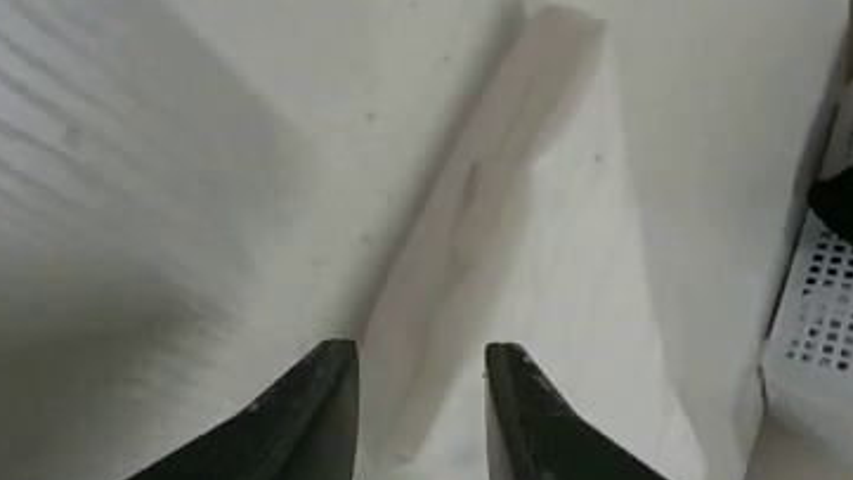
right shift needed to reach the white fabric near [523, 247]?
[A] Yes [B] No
A
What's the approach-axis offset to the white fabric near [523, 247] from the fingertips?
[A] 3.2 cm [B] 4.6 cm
B
